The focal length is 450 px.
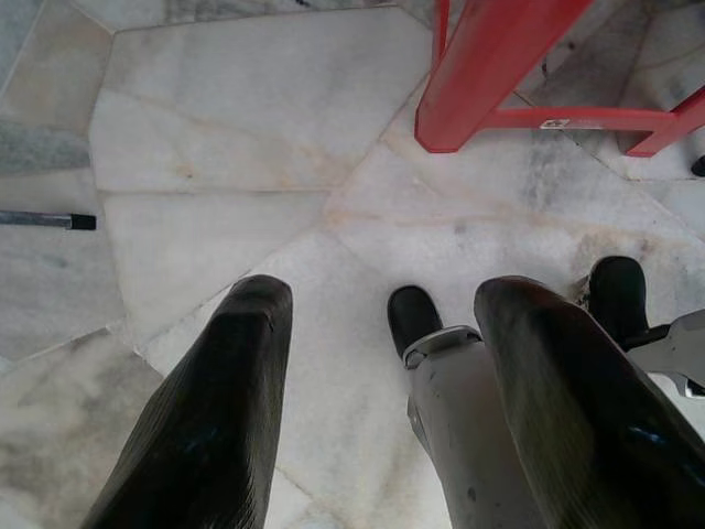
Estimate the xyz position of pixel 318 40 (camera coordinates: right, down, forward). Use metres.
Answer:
(-0.063, -0.320, 0.632)

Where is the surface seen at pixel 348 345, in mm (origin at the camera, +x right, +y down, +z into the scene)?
(-20, 109, 638)

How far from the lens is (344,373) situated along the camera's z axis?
25.13 inches

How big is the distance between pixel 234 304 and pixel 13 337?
2.462 feet

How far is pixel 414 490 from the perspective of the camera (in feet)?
2.088

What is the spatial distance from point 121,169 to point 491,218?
529 mm

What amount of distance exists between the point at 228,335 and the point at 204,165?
0.624m

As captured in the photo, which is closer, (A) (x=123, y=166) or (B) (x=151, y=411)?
(B) (x=151, y=411)

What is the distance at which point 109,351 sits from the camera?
25.27 inches

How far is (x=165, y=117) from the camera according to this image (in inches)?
25.13

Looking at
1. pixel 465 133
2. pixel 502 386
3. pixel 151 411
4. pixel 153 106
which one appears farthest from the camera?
pixel 153 106

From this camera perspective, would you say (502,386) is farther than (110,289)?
No

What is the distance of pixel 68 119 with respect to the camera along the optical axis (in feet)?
2.104

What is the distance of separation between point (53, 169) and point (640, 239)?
2.737 feet

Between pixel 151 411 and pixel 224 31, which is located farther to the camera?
pixel 224 31

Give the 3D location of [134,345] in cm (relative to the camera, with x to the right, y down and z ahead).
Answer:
(-32.5, 11.0, 64.1)

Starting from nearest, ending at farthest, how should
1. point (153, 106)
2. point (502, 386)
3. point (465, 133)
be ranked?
point (502, 386) < point (465, 133) < point (153, 106)

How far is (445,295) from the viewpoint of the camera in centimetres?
63.6

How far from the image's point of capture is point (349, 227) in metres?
0.637

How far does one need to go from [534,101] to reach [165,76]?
51.9cm

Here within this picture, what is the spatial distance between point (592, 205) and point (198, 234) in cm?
55.1

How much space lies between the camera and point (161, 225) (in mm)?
639

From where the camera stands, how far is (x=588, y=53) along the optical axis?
0.620 metres
